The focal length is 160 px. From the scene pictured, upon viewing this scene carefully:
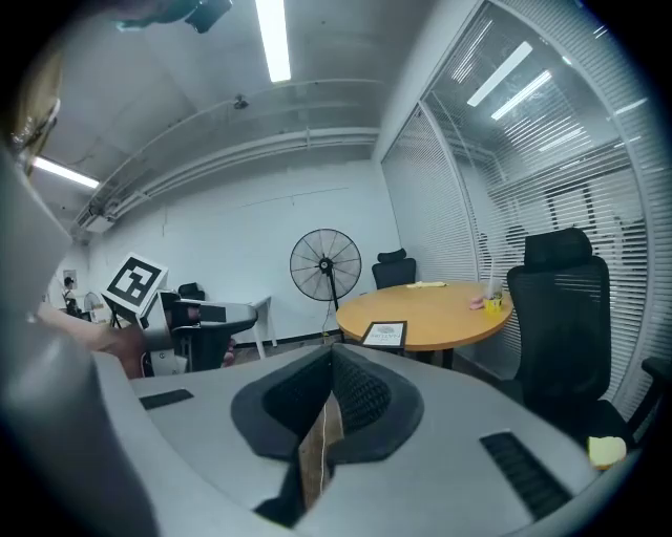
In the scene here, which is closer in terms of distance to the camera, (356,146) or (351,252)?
(351,252)

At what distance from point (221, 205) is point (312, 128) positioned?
6.254 feet

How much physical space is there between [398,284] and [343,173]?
1852 millimetres

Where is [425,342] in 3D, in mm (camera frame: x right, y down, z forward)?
(289, 246, 435)

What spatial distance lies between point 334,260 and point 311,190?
49.91 inches

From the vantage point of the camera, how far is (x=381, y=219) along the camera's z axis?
2217mm

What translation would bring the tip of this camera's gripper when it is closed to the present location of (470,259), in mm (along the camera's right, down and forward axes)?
(1035, -95, 878)

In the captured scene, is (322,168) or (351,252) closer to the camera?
(351,252)

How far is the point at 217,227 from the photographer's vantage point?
2.14 metres

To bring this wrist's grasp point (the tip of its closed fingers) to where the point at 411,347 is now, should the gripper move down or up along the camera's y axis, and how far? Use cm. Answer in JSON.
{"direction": "down", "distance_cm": 21.2}

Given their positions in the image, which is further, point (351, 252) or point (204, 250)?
point (204, 250)

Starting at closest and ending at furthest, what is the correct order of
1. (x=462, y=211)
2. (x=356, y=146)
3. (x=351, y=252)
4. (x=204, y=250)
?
(x=462, y=211) → (x=351, y=252) → (x=204, y=250) → (x=356, y=146)

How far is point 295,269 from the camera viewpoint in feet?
5.78

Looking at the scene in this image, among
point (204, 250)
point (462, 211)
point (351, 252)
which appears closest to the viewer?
point (462, 211)

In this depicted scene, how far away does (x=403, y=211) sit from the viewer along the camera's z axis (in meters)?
1.82

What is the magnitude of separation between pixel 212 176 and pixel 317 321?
3.01m

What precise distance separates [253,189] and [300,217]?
92.6 centimetres

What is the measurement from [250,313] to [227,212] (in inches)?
104.91

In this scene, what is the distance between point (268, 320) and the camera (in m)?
2.14

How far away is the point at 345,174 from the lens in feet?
7.53

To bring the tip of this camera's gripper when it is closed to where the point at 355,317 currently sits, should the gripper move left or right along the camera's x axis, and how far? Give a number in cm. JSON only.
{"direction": "right", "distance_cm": 11.5}

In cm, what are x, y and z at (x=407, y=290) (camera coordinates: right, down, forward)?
(56.0, 19.1, 114.3)

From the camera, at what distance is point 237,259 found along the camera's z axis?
84.53 inches

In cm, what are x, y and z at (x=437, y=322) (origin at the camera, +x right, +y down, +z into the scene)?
(40.0, 22.4, 53.7)

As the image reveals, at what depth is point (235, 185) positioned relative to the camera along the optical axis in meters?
2.18

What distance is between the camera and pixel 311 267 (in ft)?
5.76

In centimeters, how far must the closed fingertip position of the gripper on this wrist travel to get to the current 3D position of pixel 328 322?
224.5
